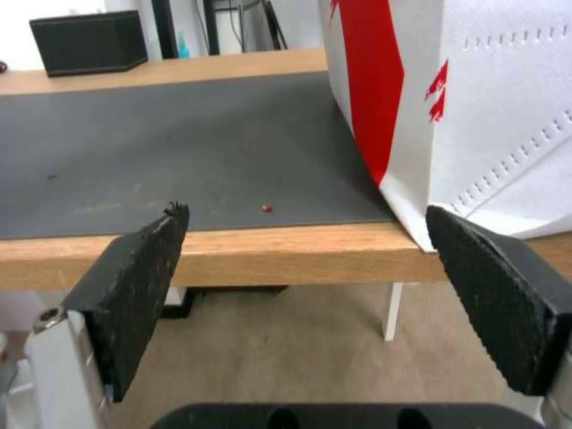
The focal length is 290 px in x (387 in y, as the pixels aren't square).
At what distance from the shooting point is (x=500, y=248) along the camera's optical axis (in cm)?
8.7

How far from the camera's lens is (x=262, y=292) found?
4.062ft

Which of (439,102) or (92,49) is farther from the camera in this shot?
(92,49)

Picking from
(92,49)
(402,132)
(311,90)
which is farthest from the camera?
(92,49)

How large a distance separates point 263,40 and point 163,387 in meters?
2.351

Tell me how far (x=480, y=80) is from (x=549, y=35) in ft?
0.117

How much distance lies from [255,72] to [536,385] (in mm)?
585

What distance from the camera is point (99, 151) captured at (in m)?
0.350

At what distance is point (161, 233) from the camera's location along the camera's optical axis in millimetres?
101

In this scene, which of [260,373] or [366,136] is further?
[260,373]

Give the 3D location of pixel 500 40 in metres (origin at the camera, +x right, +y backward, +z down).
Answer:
(0.119, -0.160, -0.073)

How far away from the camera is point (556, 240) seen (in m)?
0.208

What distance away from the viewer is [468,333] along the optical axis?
1077mm

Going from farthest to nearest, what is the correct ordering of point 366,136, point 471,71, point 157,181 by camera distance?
point 157,181
point 366,136
point 471,71

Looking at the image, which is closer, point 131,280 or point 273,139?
point 131,280

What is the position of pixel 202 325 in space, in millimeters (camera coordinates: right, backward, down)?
(-332, -1145, 330)

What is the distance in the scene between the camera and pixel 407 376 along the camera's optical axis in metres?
0.960

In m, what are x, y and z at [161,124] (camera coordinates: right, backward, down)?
(-0.174, -0.400, -0.093)

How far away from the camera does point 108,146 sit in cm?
36.0

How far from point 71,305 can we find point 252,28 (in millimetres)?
2405

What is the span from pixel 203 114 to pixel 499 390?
3.584 feet

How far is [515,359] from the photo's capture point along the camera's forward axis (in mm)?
77

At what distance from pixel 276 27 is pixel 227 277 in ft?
9.079
